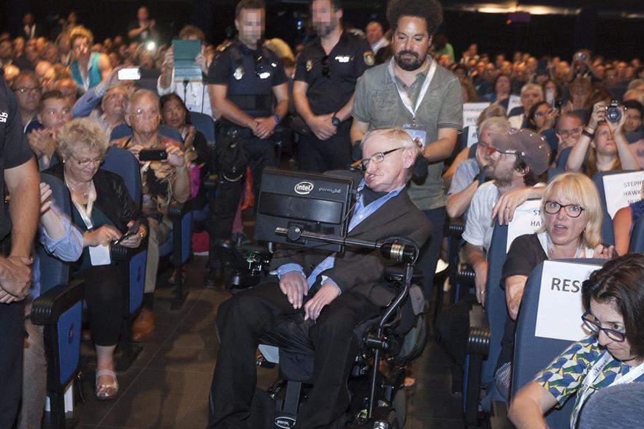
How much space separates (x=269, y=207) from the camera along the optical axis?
2902 mm

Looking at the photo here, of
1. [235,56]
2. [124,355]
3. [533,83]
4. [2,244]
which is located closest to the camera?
[2,244]

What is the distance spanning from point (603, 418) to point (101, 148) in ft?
8.82

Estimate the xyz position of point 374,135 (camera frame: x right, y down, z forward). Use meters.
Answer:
(0.20, -0.30, 3.09)

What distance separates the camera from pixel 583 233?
299 centimetres

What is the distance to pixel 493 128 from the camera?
13.6 feet

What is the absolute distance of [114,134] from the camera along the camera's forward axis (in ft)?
16.6

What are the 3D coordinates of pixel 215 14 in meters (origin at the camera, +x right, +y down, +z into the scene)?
(-2.17, -4.06, 16.61)

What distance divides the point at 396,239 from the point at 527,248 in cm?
51

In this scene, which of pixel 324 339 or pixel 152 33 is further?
pixel 152 33

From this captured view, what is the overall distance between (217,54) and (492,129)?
7.01ft

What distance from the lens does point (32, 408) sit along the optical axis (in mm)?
2994

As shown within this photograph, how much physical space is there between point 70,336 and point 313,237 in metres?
1.21

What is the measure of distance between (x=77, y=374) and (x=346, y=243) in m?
1.58

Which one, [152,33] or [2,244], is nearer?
[2,244]

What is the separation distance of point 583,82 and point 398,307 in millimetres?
5022

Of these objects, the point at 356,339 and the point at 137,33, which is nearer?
the point at 356,339

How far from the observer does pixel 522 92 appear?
7147 mm

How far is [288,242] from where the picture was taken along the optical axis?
2.83 meters

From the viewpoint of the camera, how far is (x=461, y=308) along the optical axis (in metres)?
3.44

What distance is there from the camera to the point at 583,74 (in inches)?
362

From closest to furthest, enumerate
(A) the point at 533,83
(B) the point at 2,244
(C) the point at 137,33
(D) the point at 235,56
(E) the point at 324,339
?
(B) the point at 2,244, (E) the point at 324,339, (D) the point at 235,56, (A) the point at 533,83, (C) the point at 137,33

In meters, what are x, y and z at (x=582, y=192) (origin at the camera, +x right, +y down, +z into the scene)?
(0.93, -0.08, 2.93)
